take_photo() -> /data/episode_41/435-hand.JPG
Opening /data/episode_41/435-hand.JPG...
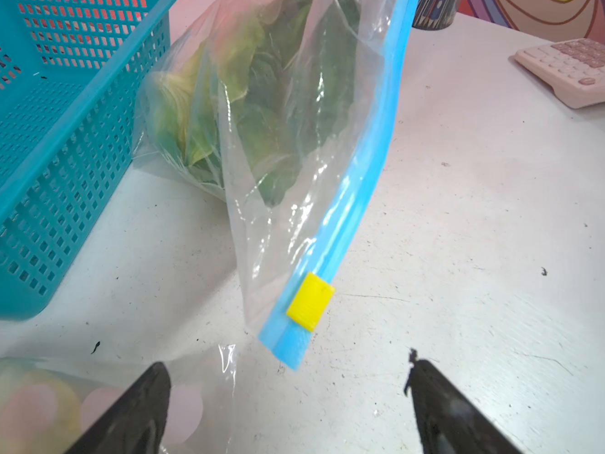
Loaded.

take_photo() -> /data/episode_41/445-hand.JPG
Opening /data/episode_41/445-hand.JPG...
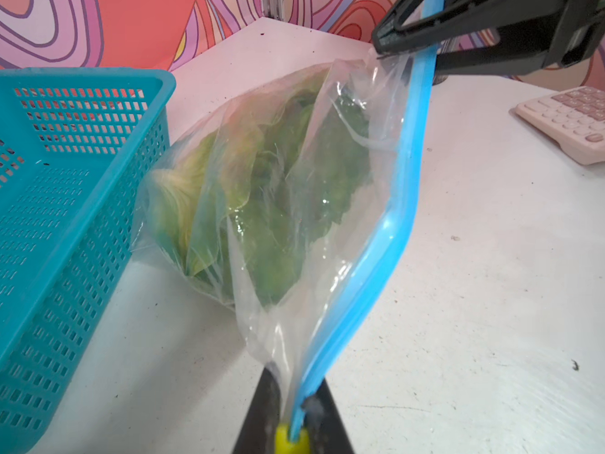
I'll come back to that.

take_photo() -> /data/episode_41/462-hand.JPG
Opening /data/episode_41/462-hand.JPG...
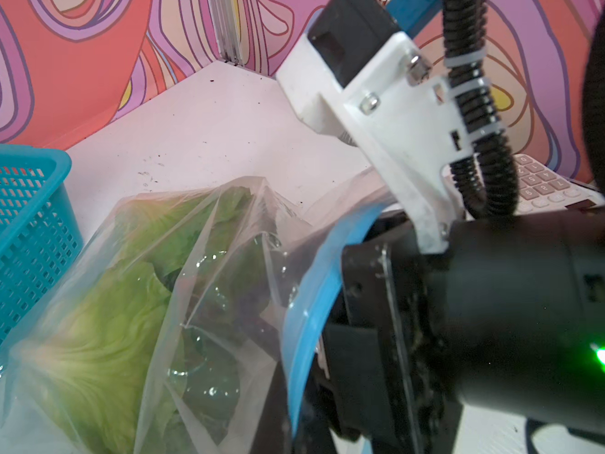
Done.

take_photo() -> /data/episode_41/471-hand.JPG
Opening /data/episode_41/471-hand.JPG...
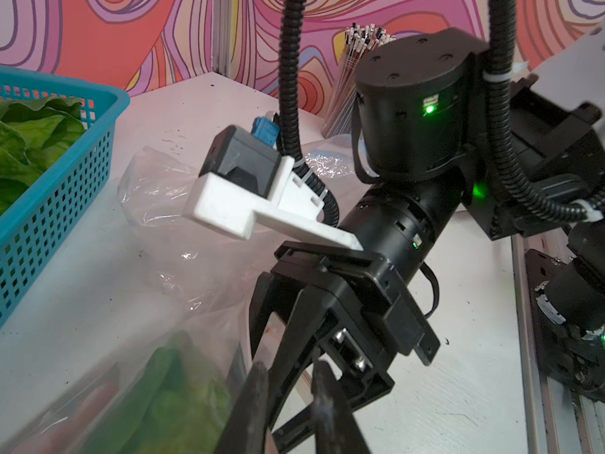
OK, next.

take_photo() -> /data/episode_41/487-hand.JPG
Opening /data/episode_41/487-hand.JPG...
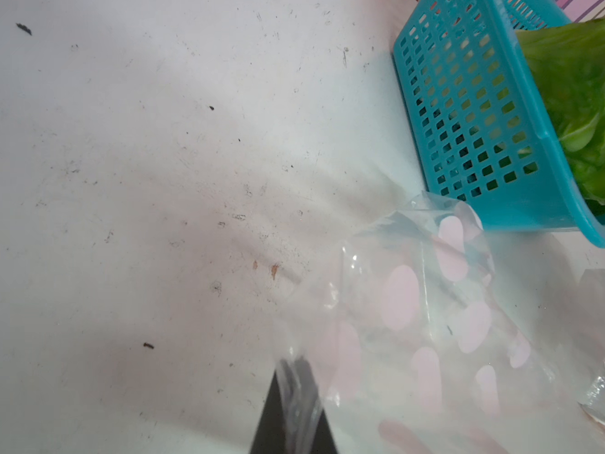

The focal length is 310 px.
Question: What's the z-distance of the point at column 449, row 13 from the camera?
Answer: Approximately 0.246 m

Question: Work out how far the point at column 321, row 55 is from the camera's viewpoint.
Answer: Approximately 0.251 m

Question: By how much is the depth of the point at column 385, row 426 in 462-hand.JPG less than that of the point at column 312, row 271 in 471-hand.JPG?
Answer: 0.085 m

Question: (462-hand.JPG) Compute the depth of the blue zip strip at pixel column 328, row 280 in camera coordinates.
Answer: Approximately 0.090 m

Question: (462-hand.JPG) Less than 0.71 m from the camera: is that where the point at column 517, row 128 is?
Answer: Yes

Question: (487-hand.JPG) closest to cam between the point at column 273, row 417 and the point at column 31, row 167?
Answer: The point at column 273, row 417

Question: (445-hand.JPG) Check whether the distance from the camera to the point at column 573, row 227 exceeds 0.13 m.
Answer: Yes

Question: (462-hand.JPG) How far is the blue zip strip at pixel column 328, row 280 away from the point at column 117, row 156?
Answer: Approximately 0.490 m

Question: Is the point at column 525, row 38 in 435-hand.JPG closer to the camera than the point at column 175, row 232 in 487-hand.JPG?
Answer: No

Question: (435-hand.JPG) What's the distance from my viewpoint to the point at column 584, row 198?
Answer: Approximately 0.306 m

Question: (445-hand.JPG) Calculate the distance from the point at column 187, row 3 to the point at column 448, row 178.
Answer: Approximately 0.537 m

